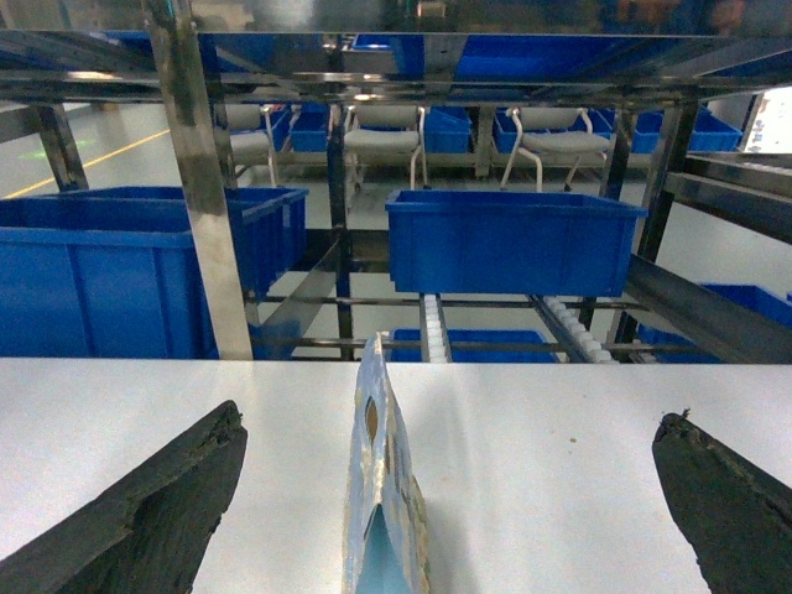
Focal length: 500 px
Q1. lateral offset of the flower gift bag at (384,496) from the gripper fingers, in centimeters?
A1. left 1.9

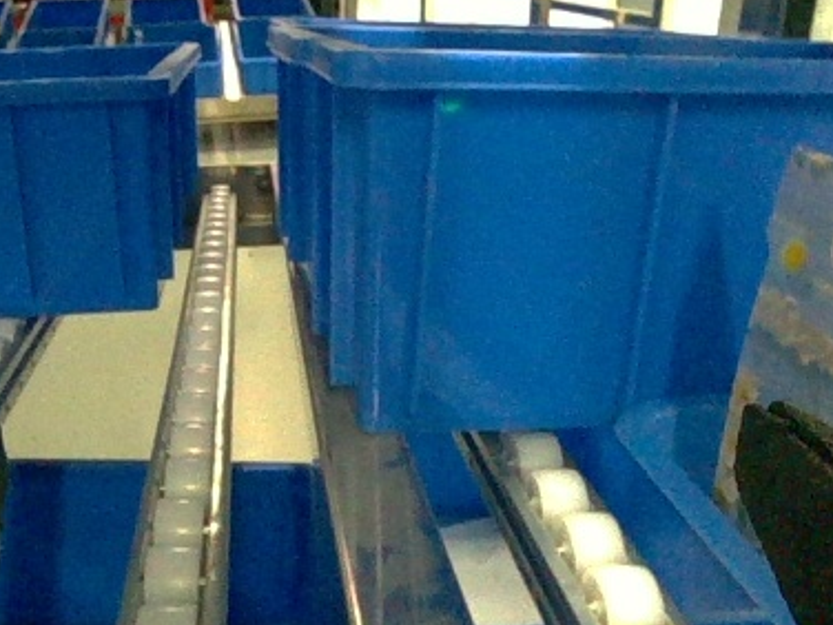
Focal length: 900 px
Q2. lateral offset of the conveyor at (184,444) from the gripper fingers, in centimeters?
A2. left 6.7

